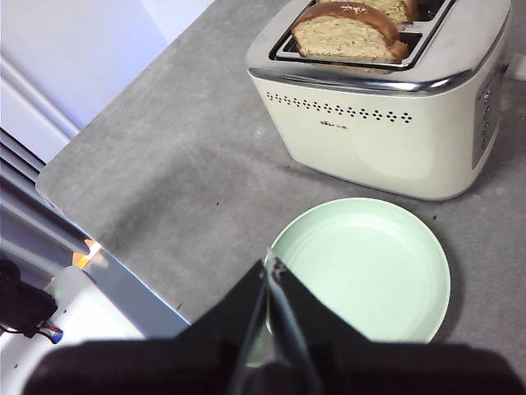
Prompt: from the fingertips, is the plate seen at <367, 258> under 10cm away
A) No B) Yes
Response: A) No

Prompt: fingertips to the bread seen at <343, 30>, forward component along the tool axis only?
A) 13.8cm B) 24.7cm
Response: B) 24.7cm

Prompt: What distance lies between the toaster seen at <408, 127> and the tips of the gripper?
A) 25.8cm B) 39.5cm
Response: A) 25.8cm

Prompt: Looking at the image, does the bread seen at <343, 30> sit to the right of the end effector?
A) No B) Yes
Response: B) Yes

